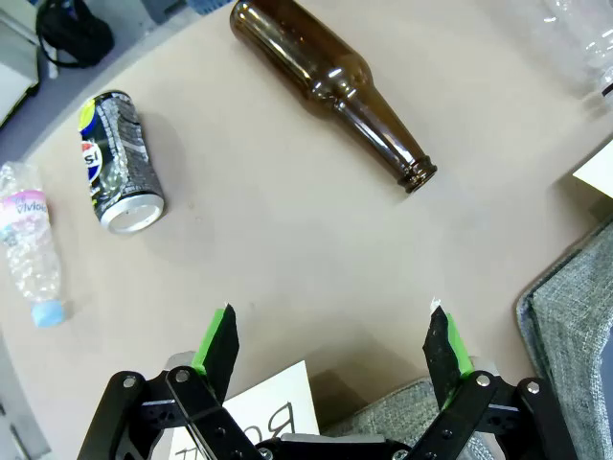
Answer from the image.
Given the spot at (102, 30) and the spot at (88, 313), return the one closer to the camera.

The spot at (88, 313)

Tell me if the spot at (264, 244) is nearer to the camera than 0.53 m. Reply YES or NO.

YES

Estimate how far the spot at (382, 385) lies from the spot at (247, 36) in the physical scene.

0.273 m

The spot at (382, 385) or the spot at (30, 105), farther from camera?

The spot at (30, 105)

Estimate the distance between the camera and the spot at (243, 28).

0.224 m

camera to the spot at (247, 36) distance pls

0.227 m

